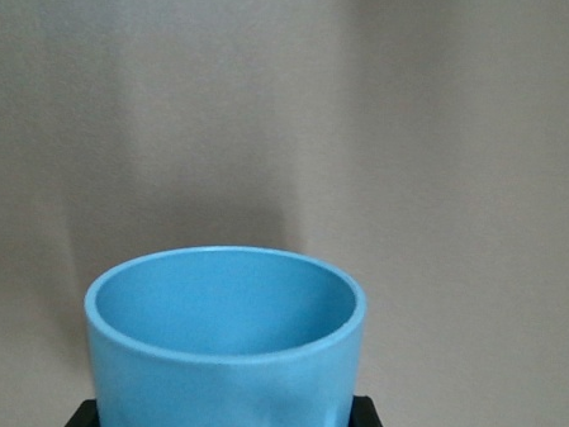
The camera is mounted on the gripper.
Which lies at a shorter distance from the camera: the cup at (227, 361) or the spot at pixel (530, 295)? cup at (227, 361)
